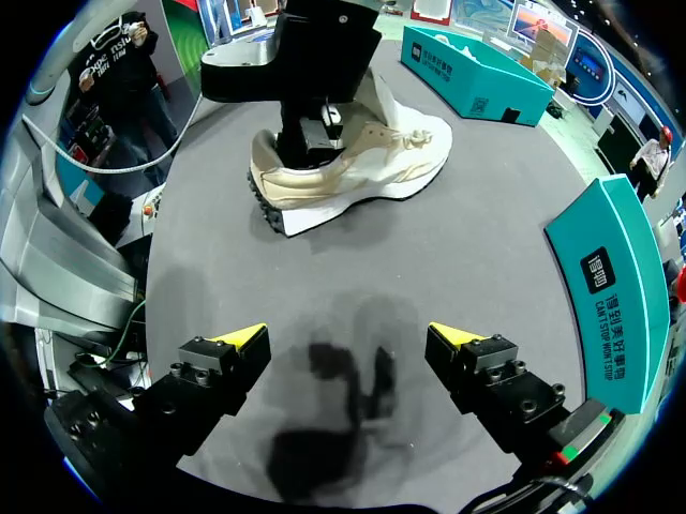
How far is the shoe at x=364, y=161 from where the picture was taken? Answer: 8.7 inches
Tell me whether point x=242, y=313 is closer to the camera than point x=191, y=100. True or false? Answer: True
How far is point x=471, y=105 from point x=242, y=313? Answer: 21.4 inches
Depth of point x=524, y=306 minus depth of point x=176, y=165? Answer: -4.8 inches
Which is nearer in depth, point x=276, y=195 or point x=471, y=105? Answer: Point x=276, y=195
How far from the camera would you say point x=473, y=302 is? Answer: 9.1 inches
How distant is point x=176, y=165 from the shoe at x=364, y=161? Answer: 15.6 inches
